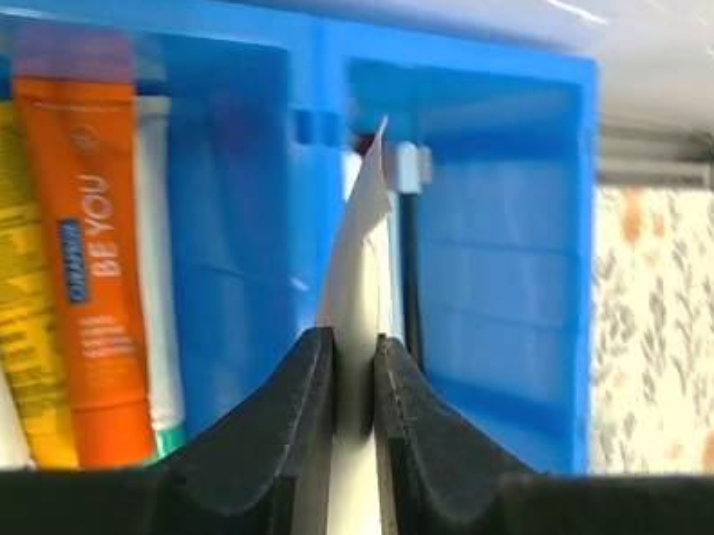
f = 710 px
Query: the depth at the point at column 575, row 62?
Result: around 30.8 centimeters
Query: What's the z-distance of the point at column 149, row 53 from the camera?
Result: around 22.4 centimeters
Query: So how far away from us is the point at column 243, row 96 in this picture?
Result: around 24.6 centimeters
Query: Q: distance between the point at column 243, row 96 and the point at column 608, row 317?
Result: around 37.7 centimeters
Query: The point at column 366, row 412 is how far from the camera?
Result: around 13.2 centimeters
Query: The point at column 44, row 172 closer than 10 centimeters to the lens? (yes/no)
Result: no
